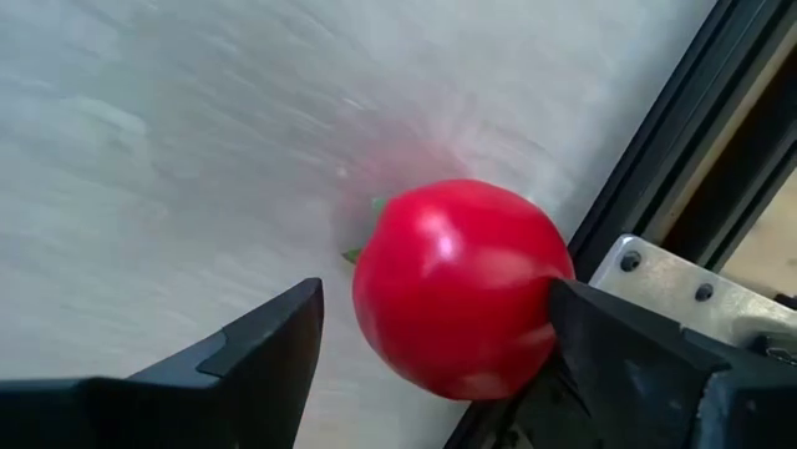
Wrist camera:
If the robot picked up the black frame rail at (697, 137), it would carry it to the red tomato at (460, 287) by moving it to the left in the frame.
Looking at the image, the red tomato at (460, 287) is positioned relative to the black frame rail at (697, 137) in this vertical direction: down.
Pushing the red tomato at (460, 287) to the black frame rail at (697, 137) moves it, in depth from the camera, farther
